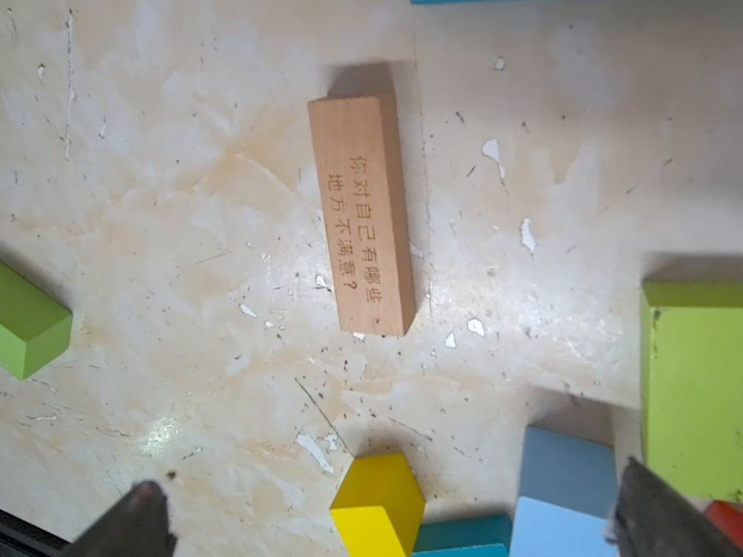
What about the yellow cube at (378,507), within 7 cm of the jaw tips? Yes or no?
No

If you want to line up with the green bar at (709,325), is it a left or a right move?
Easy: right.

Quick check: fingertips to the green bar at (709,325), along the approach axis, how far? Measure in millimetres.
48 mm forward.

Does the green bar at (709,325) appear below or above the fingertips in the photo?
The green bar at (709,325) appears above the fingertips in the photo.

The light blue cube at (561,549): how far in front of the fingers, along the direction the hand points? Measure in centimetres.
3.4 cm more.

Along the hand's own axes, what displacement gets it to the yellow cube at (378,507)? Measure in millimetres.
You'd move 8 mm left, 79 mm down and 57 mm forward.

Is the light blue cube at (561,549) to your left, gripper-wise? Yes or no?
No

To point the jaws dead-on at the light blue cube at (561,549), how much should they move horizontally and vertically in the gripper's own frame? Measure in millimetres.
Shift 50 mm right and 65 mm down.

